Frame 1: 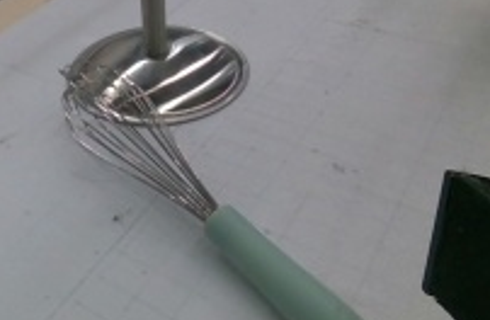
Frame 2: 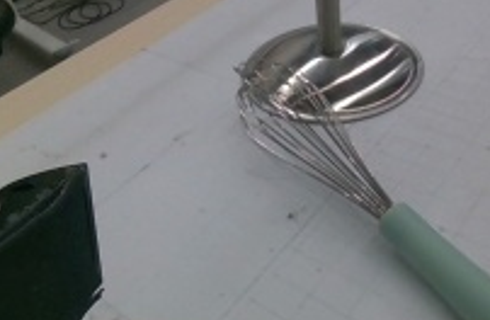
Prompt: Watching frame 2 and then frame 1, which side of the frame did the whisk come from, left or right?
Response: right

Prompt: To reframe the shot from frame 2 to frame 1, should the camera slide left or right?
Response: right

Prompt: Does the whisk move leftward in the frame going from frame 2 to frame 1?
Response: yes

